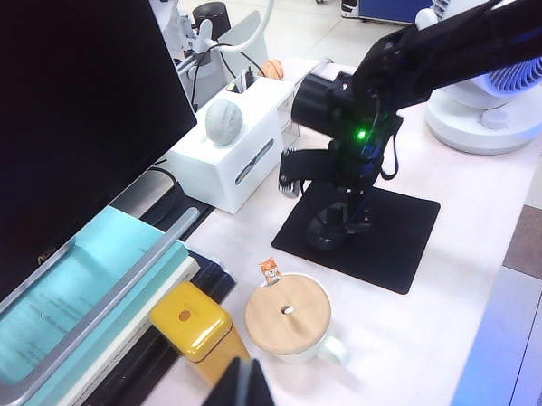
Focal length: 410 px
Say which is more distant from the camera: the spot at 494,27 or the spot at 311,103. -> The spot at 311,103
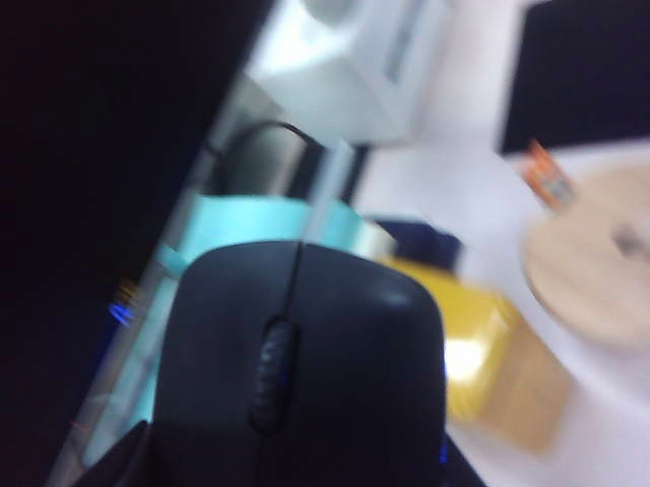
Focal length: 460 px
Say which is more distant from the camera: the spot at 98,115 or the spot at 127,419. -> The spot at 127,419
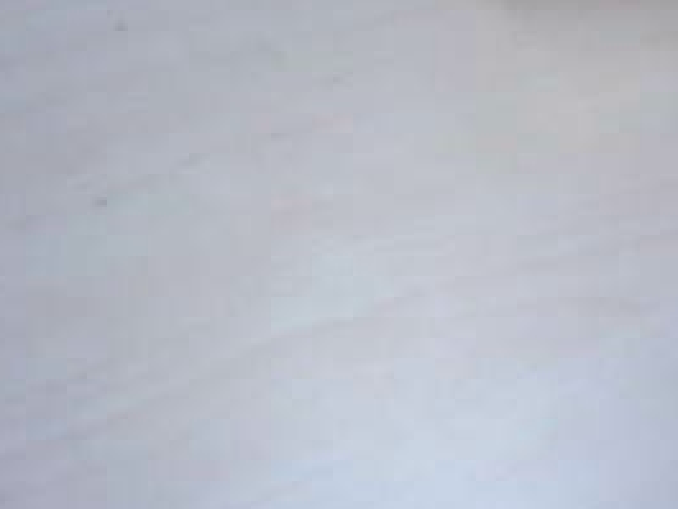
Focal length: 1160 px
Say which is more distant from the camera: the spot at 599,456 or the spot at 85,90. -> The spot at 85,90
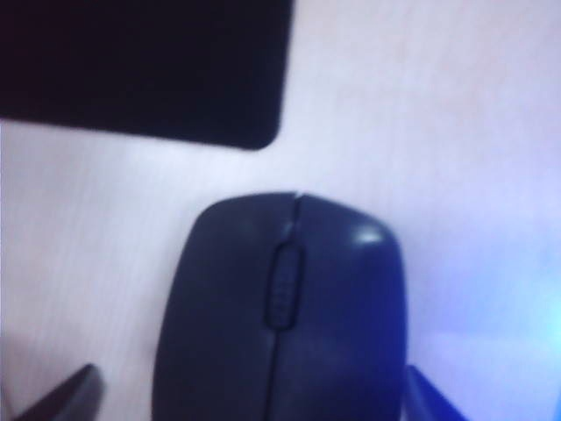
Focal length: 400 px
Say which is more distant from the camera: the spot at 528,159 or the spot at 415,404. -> The spot at 528,159
